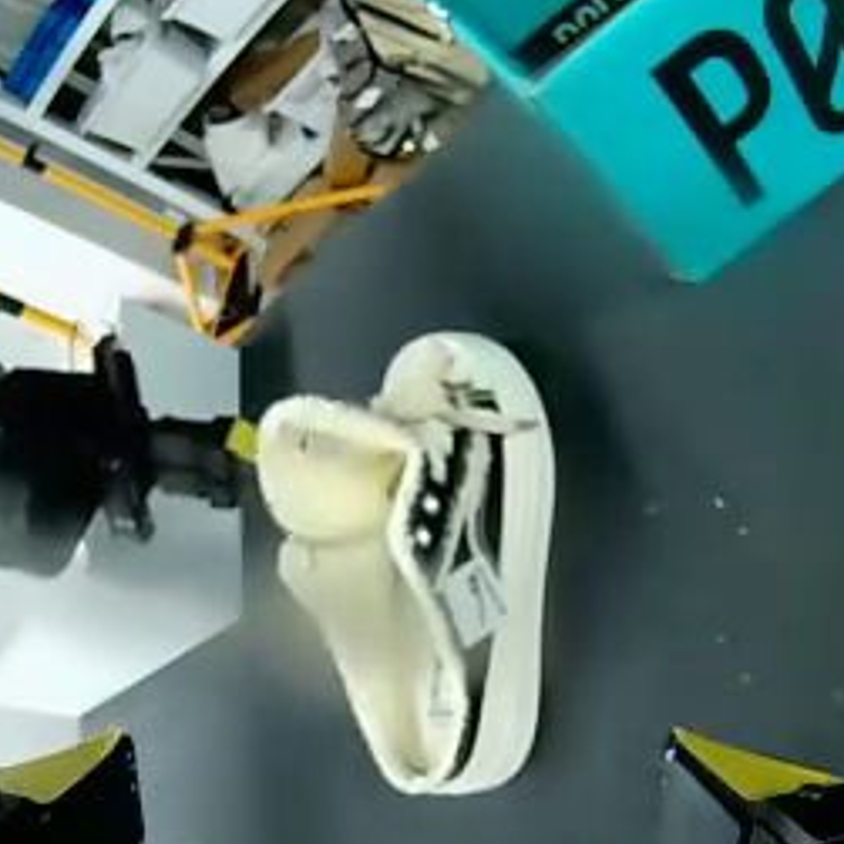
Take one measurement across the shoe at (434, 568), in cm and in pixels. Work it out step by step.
Physical span ~ 13.4 cm
Edge pixels: (301, 608), (550, 535)
Apparent span = sqrt((550 - 301)**2 + (608 - 535)**2) = 259 px
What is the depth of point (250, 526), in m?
0.588
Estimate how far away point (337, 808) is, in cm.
42.1
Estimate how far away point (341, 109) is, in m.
1.739
